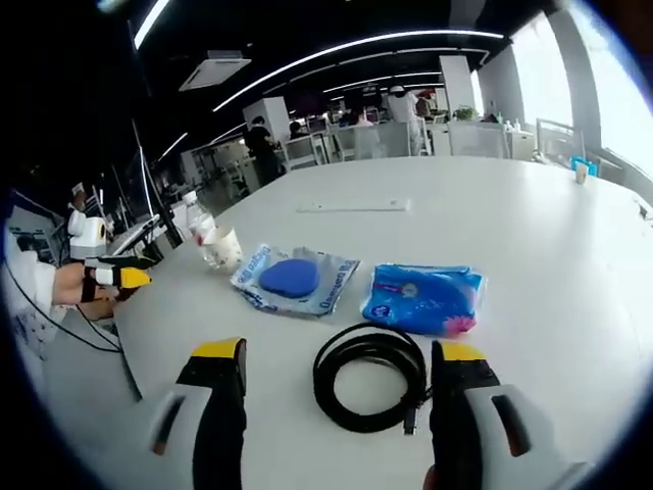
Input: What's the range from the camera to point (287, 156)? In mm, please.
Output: ~2775 millimetres
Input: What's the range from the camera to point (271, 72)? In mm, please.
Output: ~3145 millimetres
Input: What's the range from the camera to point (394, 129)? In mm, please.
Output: ~1317 millimetres
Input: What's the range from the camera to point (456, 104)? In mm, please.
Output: ~3683 millimetres
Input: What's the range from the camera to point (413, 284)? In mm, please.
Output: ~244 millimetres
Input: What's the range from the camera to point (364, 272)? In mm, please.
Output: ~318 millimetres
